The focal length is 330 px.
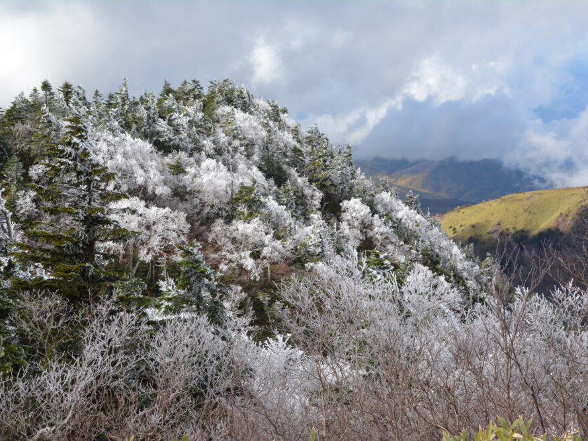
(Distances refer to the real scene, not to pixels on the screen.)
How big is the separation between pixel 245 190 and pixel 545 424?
4124cm

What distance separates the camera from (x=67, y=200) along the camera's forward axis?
12.9m

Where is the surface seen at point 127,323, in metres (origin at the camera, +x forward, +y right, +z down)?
(12.57, -6.40, 3.96)

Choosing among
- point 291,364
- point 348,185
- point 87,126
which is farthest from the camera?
point 348,185

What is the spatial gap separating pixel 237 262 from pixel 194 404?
27058mm

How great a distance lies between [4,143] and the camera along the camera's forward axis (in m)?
42.4

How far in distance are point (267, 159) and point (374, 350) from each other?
60.7m

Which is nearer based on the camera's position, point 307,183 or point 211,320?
point 211,320

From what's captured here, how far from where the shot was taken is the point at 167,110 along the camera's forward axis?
208ft

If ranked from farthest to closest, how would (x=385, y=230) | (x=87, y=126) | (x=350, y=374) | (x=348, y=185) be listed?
1. (x=348, y=185)
2. (x=385, y=230)
3. (x=87, y=126)
4. (x=350, y=374)

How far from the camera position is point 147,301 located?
47.4ft

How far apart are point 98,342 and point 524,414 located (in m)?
13.5

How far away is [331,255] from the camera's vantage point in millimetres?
40574

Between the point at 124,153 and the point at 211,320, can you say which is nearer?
the point at 211,320

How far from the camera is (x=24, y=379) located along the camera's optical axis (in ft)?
34.5

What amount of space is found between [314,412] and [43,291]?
1098 cm

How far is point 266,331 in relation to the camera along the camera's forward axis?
33.0 m

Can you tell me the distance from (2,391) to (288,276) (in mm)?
31346

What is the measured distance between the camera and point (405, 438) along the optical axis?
293 inches

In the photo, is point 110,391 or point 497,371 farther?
point 110,391

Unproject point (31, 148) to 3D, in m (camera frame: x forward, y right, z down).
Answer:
(44.21, -35.85, -9.85)

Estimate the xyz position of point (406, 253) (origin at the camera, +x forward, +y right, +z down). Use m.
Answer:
(57.13, 18.94, 5.58)

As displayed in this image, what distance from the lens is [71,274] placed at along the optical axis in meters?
12.0
